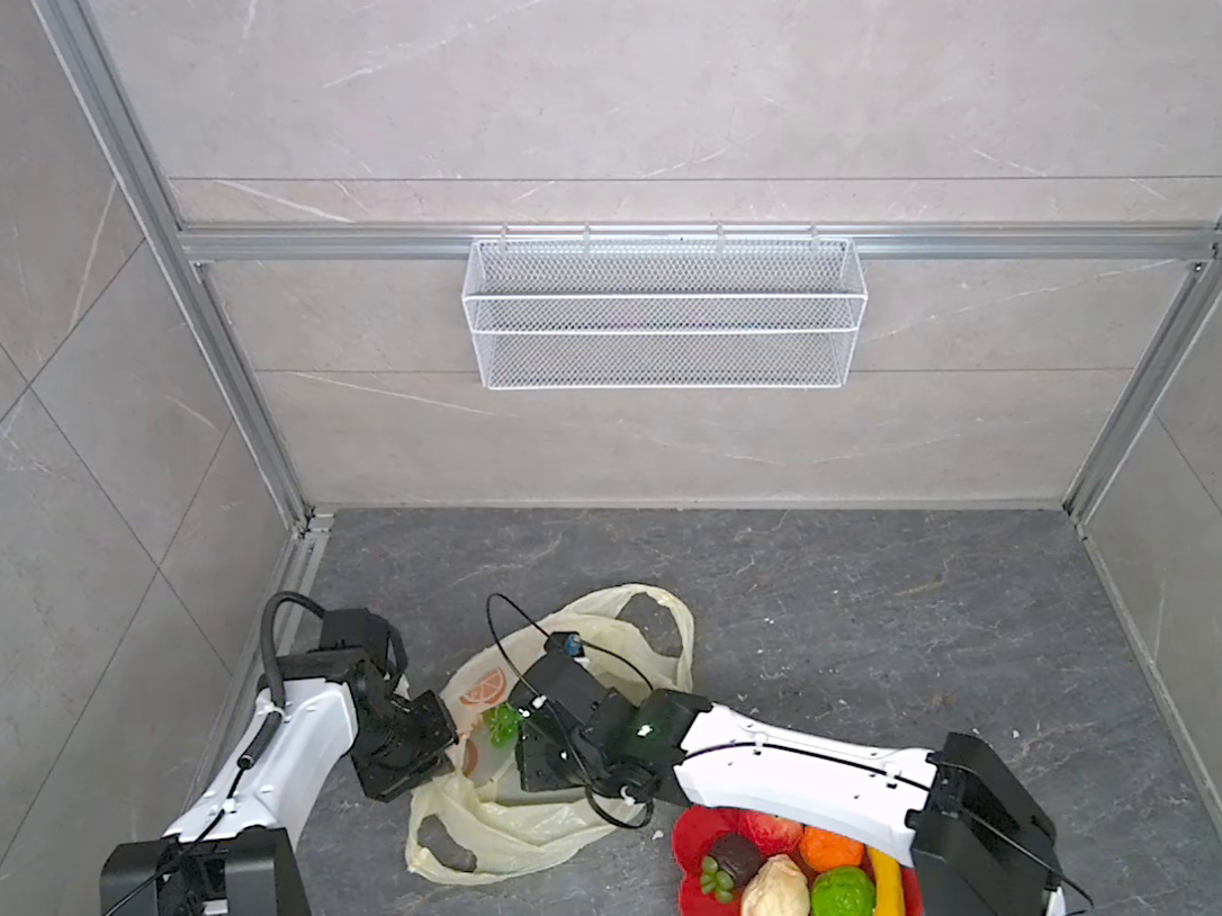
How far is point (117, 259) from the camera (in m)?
0.87
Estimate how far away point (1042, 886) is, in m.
0.53
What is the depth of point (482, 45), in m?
0.79
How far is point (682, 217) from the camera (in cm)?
92.1
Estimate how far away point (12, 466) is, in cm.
72.2
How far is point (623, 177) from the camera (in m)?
0.89
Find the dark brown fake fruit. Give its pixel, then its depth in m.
(740, 854), 0.840 m
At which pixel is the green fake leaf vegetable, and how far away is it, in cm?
(843, 897), 80.5 cm
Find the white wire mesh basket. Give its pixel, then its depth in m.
(532, 325), 0.952 m
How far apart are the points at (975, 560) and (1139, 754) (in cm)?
32.5
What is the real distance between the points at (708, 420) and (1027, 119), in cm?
50.4
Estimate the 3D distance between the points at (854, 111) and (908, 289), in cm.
22.7
